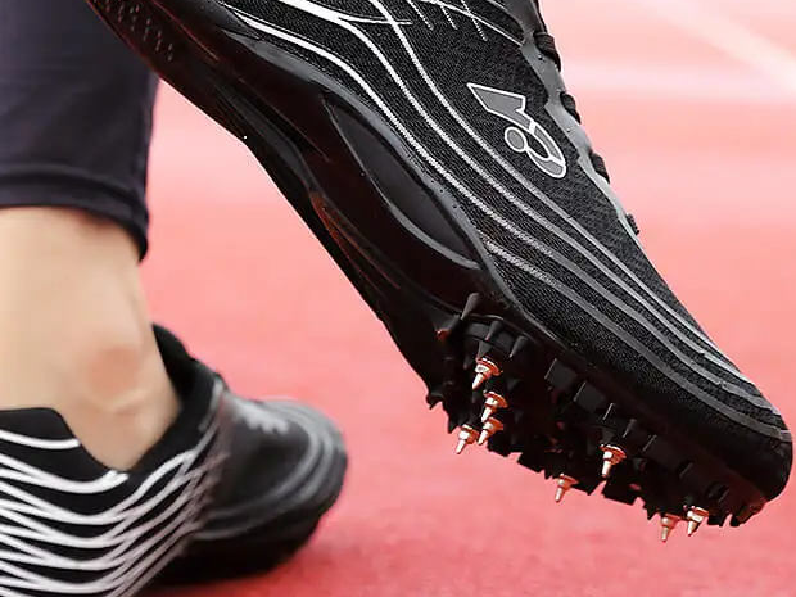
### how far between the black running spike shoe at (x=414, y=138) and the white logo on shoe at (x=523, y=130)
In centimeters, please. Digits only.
3.4

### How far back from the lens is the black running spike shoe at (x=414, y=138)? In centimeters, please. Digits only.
65.9

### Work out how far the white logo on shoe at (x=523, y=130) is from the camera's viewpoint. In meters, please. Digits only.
0.673

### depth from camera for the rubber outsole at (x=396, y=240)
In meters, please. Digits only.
0.647

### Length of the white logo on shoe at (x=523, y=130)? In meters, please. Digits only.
0.035

